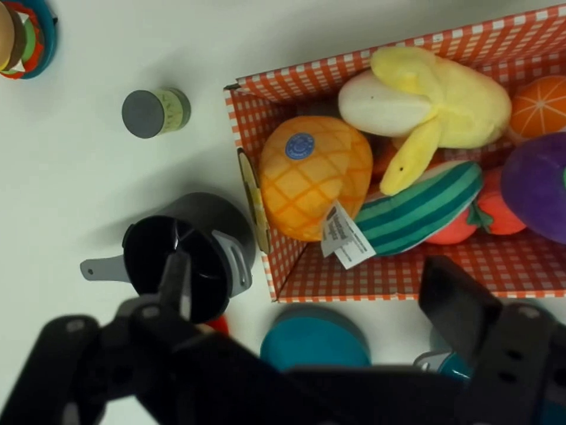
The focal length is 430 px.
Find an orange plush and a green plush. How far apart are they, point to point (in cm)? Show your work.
Orange plush: at (555, 104), depth ≈ 29.3 cm
Green plush: at (400, 219), depth ≈ 31.4 cm
Gap in the image plane ≈ 12.4 cm
Depth gap = 31.4 − 29.3 = 2.1 cm
Distance = √(gap in the image plane² + depth gap²) = √(12.4² + 2.1²) = 12.6 cm
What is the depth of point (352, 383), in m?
0.092
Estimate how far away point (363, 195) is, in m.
0.325
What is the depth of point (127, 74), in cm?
45.6
